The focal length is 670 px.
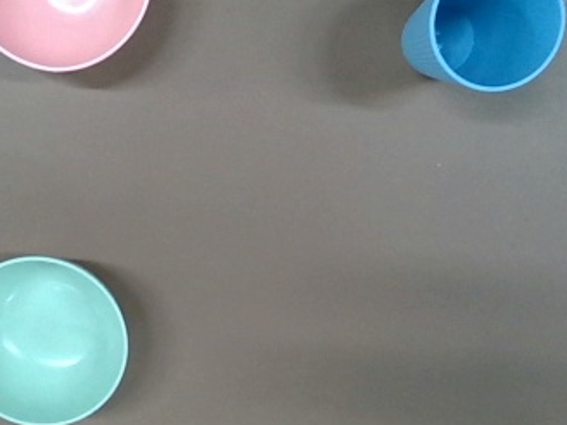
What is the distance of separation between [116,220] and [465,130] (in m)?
0.286

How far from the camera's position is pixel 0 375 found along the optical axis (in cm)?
51.1

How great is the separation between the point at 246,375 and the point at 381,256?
0.149 metres

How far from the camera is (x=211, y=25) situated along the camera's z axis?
20.41 inches

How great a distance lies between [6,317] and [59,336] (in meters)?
0.047

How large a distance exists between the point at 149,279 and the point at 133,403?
11.0 cm

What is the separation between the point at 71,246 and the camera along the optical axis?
20.90 inches

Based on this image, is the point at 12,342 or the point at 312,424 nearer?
the point at 12,342

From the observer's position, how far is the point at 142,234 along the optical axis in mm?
536

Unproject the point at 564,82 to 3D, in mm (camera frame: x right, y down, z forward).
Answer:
(215, -101, 557)

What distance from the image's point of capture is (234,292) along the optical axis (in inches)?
21.69

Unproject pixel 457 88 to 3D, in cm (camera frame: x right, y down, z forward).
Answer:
(13.3, -9.6, 54.7)

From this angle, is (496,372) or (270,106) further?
(496,372)

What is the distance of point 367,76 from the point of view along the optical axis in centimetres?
53.8

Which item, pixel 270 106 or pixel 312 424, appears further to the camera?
pixel 312 424

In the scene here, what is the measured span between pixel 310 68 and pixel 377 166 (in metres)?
0.095

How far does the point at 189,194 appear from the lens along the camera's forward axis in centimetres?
53.5

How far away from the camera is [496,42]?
1.678 ft

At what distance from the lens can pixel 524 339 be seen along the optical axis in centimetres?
58.4

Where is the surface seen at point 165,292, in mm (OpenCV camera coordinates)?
(-98, 66, 545)

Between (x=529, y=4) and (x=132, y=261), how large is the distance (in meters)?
0.342
